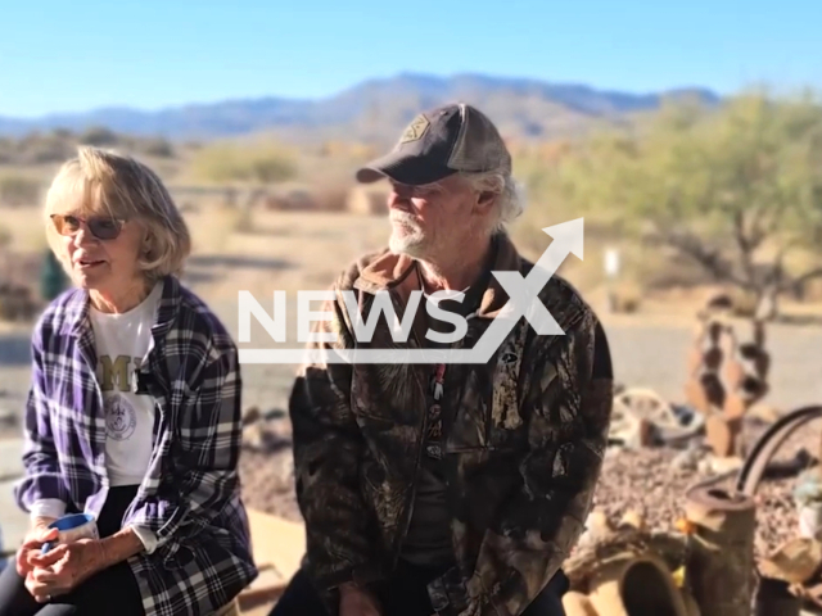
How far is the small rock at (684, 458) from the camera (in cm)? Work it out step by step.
Endpoints: (670, 463), (702, 456)
Actual size ≈ 16.7 cm
Size in pixels = √((702 − 670)² + (463 − 456)²) = 33 px
Focal length ≈ 940 px
Distance from the camera = focal length × actual size / size in pixels = 940 × 16.7 / 33 = 475.7 cm
